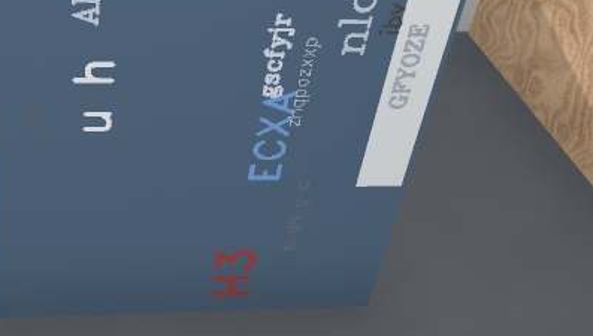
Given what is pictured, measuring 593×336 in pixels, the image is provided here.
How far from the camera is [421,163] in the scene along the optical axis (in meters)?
0.47

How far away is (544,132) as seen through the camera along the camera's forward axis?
52.0 centimetres

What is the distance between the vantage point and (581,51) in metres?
0.49

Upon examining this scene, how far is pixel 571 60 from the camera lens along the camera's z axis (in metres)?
0.50

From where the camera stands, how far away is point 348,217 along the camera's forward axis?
348 millimetres

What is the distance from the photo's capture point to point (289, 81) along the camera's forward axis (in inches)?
11.87
